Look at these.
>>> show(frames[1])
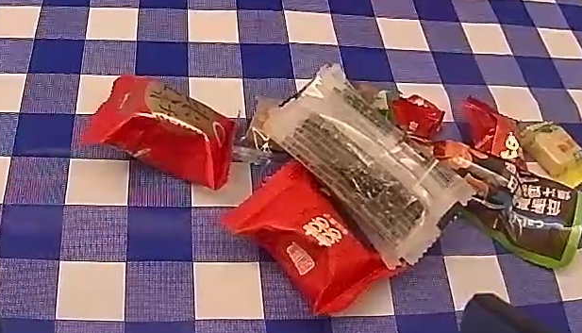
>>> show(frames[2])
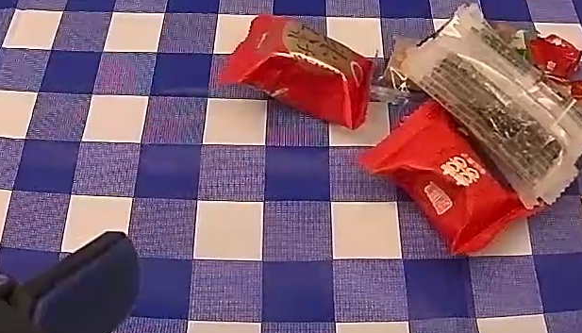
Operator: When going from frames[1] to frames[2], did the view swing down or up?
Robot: Down.
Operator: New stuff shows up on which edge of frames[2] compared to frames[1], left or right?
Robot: Left.
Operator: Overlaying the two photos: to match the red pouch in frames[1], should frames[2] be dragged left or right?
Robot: Left.
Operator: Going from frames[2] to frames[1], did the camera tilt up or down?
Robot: Up.
